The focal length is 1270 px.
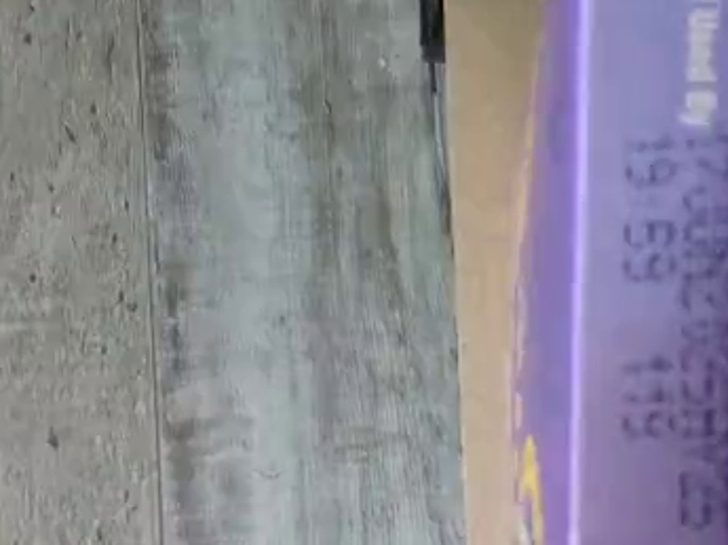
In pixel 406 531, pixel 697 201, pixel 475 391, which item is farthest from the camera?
pixel 406 531

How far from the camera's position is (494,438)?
300mm

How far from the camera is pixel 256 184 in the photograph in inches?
14.88

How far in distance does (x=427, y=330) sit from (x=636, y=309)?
27.5 cm

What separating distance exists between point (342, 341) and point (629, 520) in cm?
27.7

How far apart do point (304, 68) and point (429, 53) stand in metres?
0.04

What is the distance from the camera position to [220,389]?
37.7 centimetres

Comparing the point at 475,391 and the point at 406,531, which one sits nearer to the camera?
the point at 475,391

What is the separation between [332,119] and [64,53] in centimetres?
8.3

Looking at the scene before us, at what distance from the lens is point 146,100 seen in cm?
37.9

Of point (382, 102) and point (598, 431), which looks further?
point (382, 102)

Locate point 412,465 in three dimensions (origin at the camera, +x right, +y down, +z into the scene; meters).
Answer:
(0.014, 0.057, 0.375)

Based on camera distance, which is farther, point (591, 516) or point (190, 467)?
point (190, 467)

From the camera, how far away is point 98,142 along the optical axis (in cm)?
38.0

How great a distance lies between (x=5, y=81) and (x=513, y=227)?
0.17 m

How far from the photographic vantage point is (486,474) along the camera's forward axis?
30.3 centimetres

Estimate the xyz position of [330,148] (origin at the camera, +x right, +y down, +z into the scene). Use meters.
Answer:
(-0.010, -0.037, 0.377)

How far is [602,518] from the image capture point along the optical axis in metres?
0.10

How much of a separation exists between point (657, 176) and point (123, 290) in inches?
11.59

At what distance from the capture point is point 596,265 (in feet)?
0.33

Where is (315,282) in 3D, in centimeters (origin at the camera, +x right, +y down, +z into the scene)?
(-1.4, 0.3, 37.7)

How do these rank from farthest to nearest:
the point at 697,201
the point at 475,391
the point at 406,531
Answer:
1. the point at 406,531
2. the point at 475,391
3. the point at 697,201

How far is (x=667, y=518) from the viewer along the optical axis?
0.330 feet
